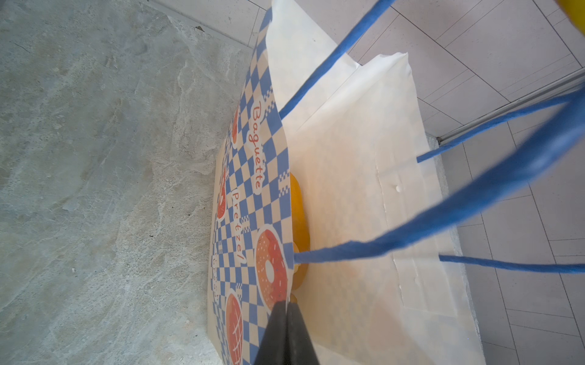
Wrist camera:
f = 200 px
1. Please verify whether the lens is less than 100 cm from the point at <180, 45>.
yes
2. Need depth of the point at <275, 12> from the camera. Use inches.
Depth: 5.3 in.
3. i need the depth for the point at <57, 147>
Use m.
I'd estimate 0.279 m.
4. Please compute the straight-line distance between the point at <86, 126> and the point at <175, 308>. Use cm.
The distance is about 28.1 cm.
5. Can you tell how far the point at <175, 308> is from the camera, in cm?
29.1 cm or so.
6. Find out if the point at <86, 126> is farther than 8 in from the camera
yes
